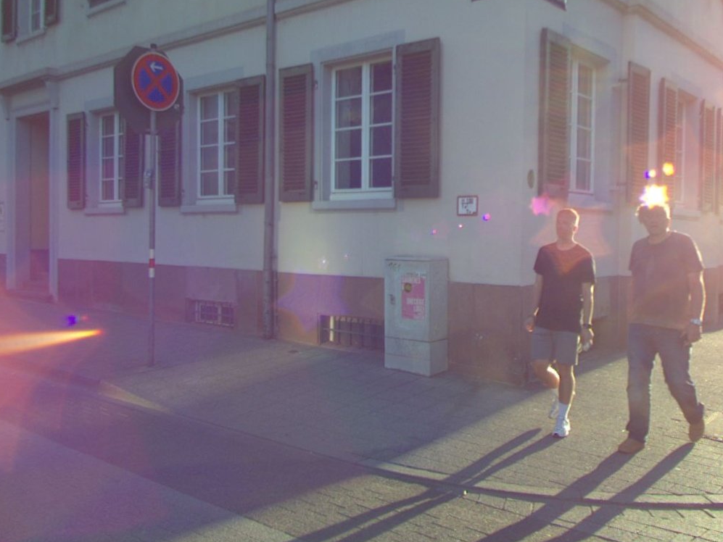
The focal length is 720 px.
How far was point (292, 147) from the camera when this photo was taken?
8.83 metres

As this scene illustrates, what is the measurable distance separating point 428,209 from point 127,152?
583 centimetres

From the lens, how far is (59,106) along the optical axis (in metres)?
12.9

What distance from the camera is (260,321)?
30.9 ft

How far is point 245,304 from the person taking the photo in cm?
963

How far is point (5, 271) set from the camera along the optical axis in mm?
14614

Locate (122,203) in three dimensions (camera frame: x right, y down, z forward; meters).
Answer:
(-3.95, -1.07, 11.90)

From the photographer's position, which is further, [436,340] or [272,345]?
[272,345]

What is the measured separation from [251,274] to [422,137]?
3.24 metres

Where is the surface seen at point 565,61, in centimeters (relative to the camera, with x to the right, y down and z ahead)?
(207, -206, 723)

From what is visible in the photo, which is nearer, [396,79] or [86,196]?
[396,79]

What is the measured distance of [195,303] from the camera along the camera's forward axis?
1062 centimetres

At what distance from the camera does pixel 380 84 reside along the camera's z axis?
28.8 ft

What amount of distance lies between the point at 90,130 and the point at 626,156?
8.74 meters

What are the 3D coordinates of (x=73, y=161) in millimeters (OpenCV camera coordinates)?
(-5019, -1854, 12547)

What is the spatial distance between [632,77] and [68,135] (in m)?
9.26

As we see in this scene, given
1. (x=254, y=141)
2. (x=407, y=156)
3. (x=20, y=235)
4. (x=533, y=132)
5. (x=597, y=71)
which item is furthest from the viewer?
(x=20, y=235)

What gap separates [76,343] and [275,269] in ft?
8.69

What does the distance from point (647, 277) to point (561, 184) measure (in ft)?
6.49

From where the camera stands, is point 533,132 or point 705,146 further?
point 705,146

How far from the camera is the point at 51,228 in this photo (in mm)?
13158

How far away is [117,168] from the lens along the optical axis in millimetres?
12099

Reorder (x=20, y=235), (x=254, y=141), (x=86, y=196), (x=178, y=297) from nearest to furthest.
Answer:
(x=254, y=141), (x=178, y=297), (x=86, y=196), (x=20, y=235)
